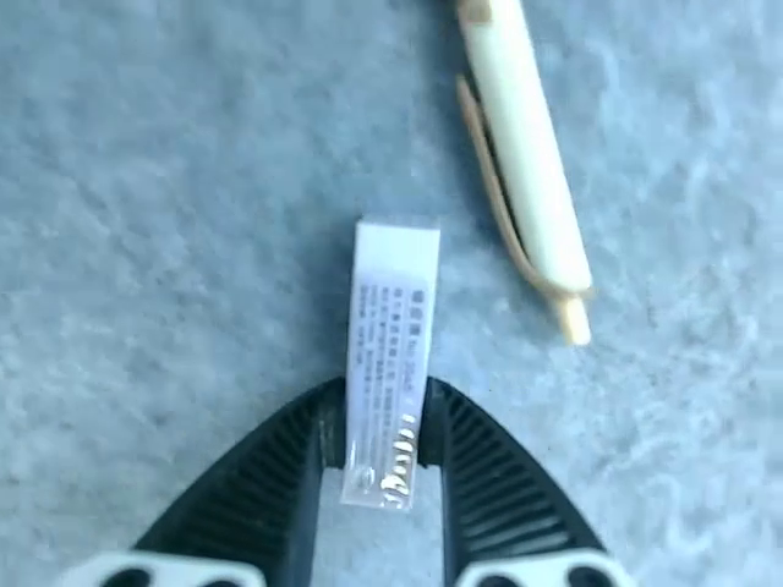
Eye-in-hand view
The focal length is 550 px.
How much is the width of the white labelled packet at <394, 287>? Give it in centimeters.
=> 1.6 centimeters
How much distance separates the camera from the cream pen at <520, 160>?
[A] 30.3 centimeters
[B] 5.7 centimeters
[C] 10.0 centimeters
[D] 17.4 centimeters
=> [C]
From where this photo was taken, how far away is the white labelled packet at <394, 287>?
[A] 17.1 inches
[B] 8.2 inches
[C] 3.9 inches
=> [C]
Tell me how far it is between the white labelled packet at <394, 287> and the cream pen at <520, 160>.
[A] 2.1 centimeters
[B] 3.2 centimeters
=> [B]
